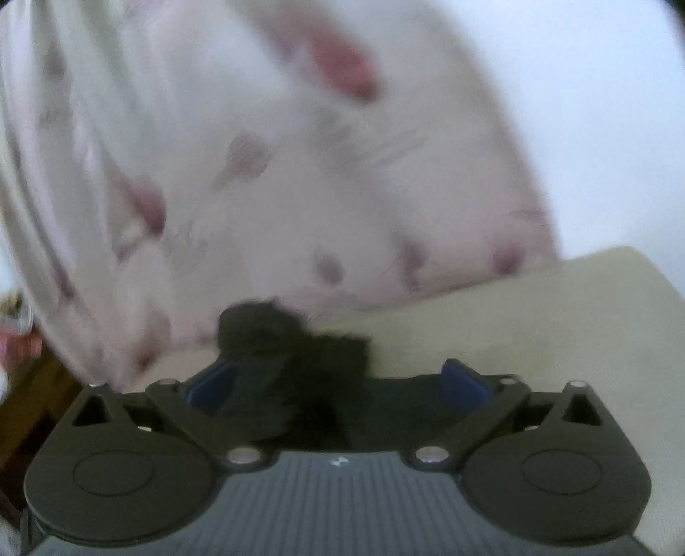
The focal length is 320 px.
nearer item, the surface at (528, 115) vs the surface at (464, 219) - The surface at (528, 115).
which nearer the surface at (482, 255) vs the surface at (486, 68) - The surface at (486, 68).
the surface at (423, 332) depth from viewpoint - 0.424 metres.
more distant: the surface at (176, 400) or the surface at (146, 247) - The surface at (146, 247).
